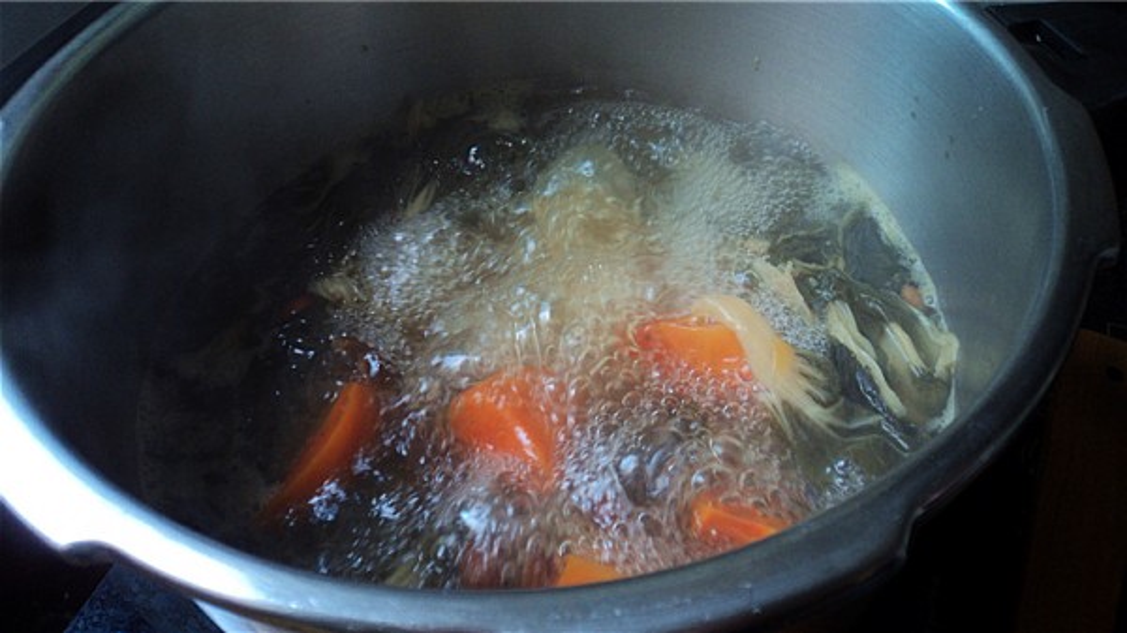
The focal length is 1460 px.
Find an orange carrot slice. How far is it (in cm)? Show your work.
Location: (329, 446)
Opposite edges: (275, 515), (374, 385)
Span in the image = √((374 - 275)² + (515 - 385)²) = 163 px
Physical span ≈ 4.0 cm
Distance = focal length × physical span / span in the image = 1460 × 4.0 / 163 = 35.8 cm
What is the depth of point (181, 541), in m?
0.27
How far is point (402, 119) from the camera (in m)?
0.45
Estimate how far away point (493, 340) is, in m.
0.38
